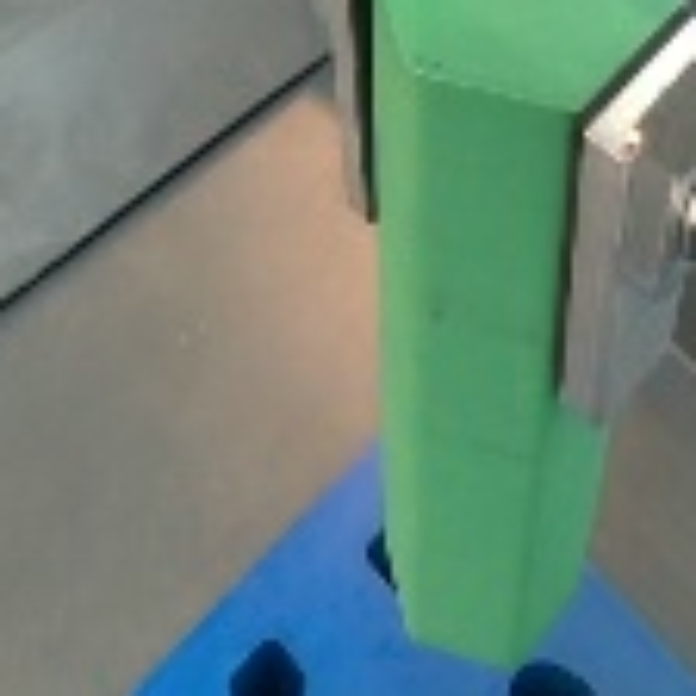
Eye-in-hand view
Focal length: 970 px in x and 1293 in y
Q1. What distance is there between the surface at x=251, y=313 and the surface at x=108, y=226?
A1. About 9.8 cm.

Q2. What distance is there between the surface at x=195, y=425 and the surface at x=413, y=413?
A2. About 34.4 cm.

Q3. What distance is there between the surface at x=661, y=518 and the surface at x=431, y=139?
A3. About 34.0 cm.

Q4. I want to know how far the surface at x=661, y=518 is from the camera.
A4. About 42.5 cm.

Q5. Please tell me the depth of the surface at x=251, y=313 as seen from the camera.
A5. About 51.2 cm.

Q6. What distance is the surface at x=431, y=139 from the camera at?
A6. About 12.2 cm.

